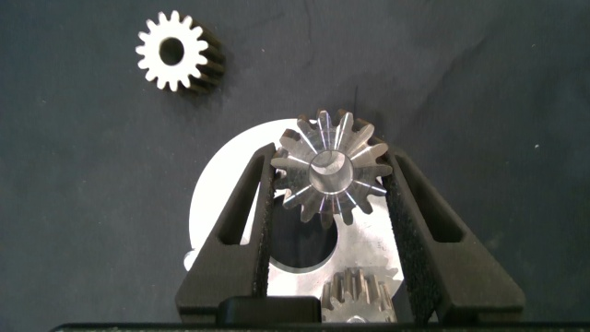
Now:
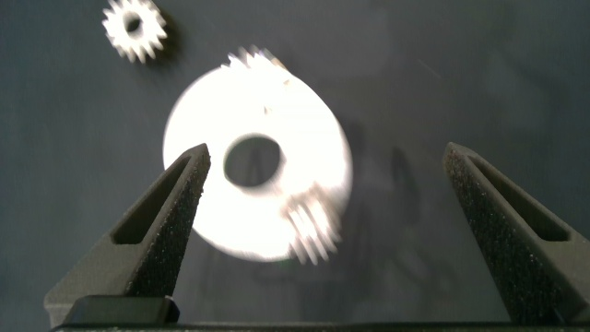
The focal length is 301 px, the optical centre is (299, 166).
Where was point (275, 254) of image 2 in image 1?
out of view
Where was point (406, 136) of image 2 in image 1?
[493, 229]
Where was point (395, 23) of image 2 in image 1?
[503, 89]
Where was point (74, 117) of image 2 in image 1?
[88, 146]
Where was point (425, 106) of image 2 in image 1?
[524, 197]
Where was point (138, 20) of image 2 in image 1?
[180, 48]
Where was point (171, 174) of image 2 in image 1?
on the gripper
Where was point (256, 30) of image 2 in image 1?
[323, 74]
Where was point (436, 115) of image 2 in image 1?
[537, 211]
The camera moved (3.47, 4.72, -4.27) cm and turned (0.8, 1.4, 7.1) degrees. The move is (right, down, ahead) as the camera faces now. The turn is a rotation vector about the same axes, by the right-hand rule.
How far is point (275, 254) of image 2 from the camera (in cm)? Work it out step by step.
Same point in image 1: out of view, so can't triangulate
Depth ≈ 23.7 cm
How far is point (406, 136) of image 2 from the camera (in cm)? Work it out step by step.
Same point in image 1: (493, 229)
Lens distortion: small
Corrected for the turn = (493, 229) rotated by (-0.8, -1.4, -7.1) degrees = (490, 209)
Shift in x = 490 - 406 = 84 px
Pixels from centre = 490 - 299 = 191 px
Depth = (focal length × move right - pixels from centre × move ahead) / shift = (301 × 3.47 - 191 × (-4.27)) / 84 = (1044.47 - (-815.57)) / 84 = 1860.04 / 84 = 22.1 cm
